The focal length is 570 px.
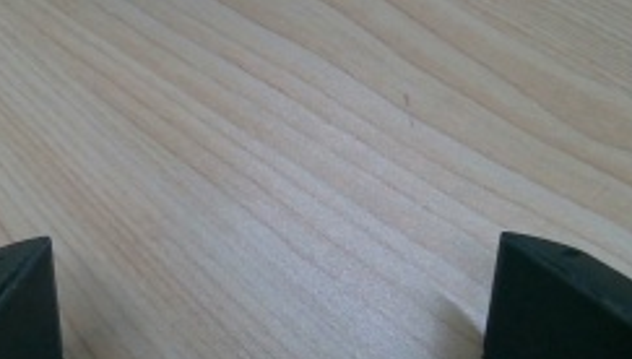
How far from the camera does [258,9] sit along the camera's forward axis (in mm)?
149

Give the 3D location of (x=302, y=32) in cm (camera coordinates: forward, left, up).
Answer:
(14.7, 0.4, 3.7)

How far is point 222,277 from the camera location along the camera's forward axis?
0.349ft

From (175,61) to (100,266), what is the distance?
0.056 meters

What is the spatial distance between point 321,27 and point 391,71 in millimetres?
22

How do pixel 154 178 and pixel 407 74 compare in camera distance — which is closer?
pixel 154 178

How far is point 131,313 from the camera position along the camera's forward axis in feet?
0.326

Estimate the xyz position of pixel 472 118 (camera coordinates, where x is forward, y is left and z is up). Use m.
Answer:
(0.137, -0.035, 0.014)

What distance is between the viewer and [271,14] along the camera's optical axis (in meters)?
0.149

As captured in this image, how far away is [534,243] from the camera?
0.086 meters

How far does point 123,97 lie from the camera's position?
128 millimetres

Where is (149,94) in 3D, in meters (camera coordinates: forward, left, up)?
(0.129, 0.039, 0.020)

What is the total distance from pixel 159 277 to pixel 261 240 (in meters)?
0.021

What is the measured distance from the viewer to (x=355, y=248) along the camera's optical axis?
114 millimetres

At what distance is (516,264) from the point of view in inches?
3.32

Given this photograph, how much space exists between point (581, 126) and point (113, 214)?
106 millimetres

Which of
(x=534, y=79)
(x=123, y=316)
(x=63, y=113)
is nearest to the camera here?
(x=123, y=316)

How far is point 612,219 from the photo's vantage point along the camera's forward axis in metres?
0.126

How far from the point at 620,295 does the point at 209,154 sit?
3.14 inches

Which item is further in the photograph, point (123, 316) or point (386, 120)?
point (386, 120)

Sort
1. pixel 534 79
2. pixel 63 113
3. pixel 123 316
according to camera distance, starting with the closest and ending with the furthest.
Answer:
pixel 123 316
pixel 63 113
pixel 534 79

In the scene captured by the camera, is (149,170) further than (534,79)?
No
